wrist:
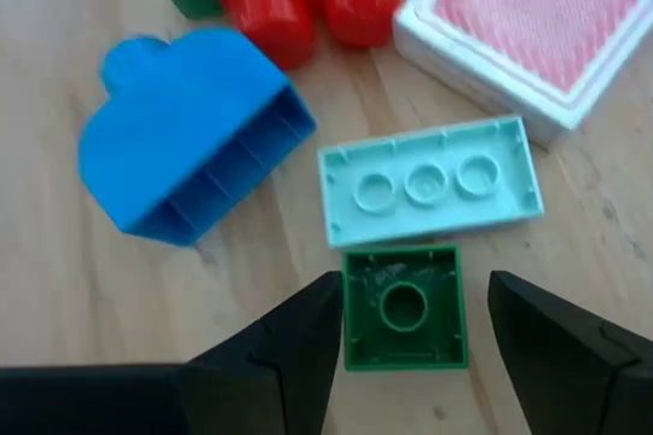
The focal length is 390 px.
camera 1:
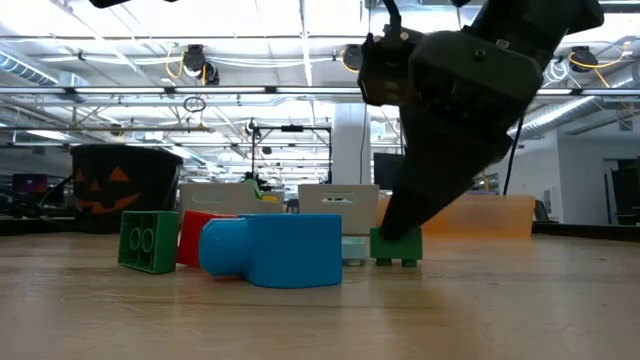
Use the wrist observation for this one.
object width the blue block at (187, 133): 2.4 in
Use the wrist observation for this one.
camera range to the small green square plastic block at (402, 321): 4.1 in
